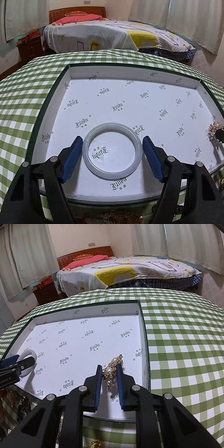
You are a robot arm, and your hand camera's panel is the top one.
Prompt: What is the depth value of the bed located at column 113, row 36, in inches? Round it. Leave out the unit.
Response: 16

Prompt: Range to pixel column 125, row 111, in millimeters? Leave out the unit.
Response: 159

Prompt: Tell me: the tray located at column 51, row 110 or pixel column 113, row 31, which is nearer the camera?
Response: tray located at column 51, row 110

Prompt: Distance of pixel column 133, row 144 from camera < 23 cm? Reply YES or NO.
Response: YES

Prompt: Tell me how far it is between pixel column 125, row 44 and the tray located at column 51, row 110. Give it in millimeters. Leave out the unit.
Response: 398

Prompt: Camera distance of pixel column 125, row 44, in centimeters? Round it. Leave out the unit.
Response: 38

